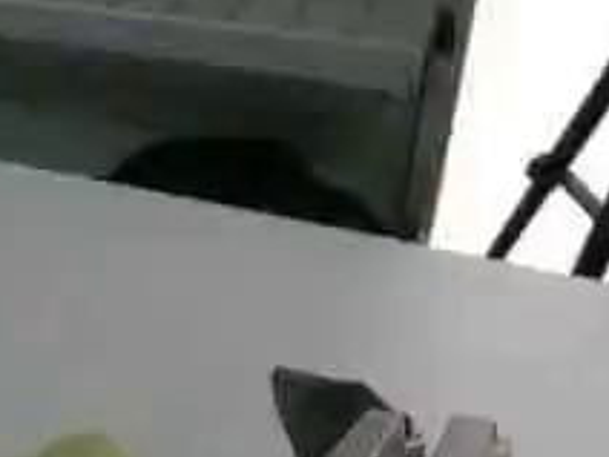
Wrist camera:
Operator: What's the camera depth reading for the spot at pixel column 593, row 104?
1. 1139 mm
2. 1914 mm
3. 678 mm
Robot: 1.
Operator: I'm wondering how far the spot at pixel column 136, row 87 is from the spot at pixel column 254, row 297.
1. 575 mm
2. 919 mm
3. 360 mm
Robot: 2.
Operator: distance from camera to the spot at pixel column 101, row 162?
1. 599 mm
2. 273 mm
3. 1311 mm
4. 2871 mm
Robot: 3.
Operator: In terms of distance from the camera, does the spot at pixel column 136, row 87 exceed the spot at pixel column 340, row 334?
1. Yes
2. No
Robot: 1.
